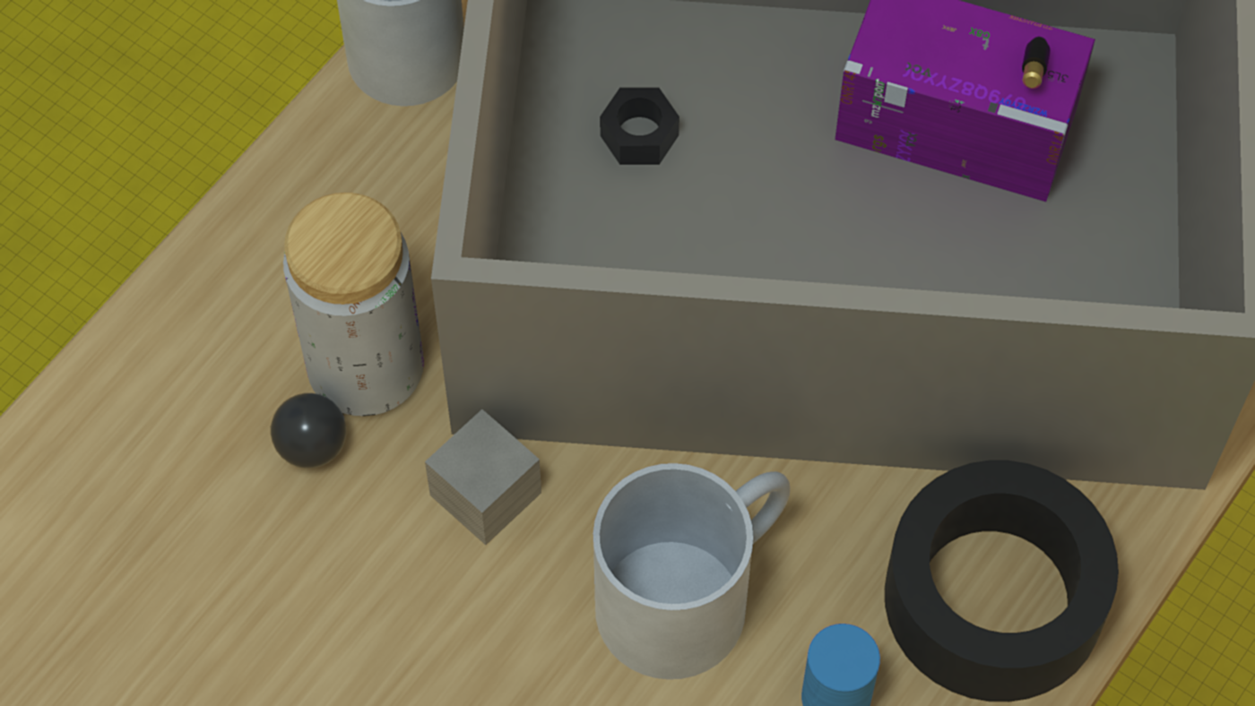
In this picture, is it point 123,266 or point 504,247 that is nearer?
point 504,247

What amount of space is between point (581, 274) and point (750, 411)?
0.146 metres

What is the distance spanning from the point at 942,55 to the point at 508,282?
31.4cm

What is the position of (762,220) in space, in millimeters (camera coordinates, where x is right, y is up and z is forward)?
(75, 73, 1508)

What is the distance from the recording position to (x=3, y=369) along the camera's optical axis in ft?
8.253

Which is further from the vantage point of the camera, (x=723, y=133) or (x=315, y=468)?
(x=723, y=133)

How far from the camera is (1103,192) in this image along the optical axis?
1.517 meters

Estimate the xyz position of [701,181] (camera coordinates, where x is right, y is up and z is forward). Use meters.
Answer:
(0.041, 0.096, 1.520)

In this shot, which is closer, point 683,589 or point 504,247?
point 683,589

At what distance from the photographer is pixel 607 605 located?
1343 mm

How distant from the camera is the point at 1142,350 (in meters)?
1.305

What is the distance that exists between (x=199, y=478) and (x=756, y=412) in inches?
11.70

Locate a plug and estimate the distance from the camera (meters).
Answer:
(1035, 62), 1.448 meters

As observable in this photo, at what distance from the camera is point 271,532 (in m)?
1.424

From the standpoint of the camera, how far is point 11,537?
4.666ft

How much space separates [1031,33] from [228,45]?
135.6cm

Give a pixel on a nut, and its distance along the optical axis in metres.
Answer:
[639,107], 1.531 metres

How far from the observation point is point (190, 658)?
4.563 ft

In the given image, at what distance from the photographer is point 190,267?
4.913ft
